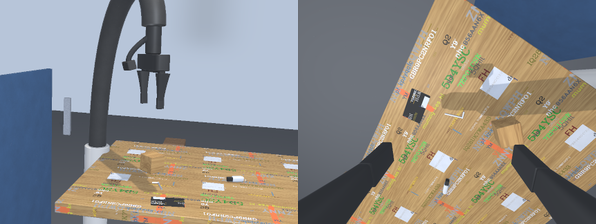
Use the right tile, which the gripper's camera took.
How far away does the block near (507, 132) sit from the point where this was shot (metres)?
0.282 m

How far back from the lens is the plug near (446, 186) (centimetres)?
38.3 cm

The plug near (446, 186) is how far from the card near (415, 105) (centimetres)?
26.8 cm

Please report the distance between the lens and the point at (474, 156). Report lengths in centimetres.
36.6 cm

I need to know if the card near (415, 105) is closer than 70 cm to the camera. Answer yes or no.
yes

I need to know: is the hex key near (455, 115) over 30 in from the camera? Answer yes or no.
no

